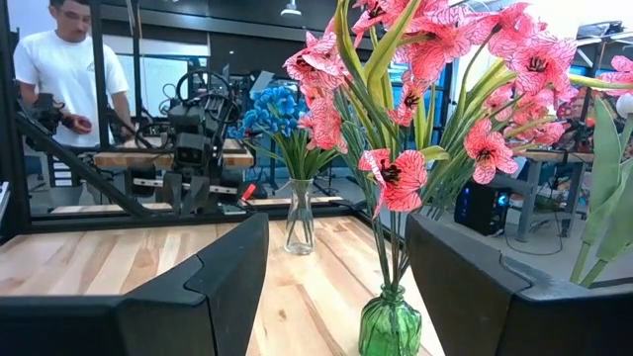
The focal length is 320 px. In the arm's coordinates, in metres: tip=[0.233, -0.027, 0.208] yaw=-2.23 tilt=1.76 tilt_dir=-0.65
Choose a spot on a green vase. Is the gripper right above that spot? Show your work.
Green vase: pixel (389, 321)
Where the gripper would land: below the picture
Offset right in the picture ~ 0.080 m
Offset up in the picture ~ 0.209 m
Picture right, in the arm's axes = (cos(yaw), sin(yaw)) = (cos(-2.23), sin(-2.23)) = (-0.612, -0.790)
Picture up, in the arm's axes = (-sin(yaw), cos(yaw)) = (0.790, -0.612)
Move = offset right * picture right + offset up * picture up = 0.080 * (-0.612, -0.790) + 0.209 * (0.790, -0.612) = (0.116, -0.191) m
Goal = tip + move = (0.233, -0.027) + (0.116, -0.191) = (0.349, -0.218) m
Distance to move = sqrt(0.116**2 + (-0.191)**2) = 0.223 m
Lined up (within 0.02 m)? 0.223 >= 0.02, so no
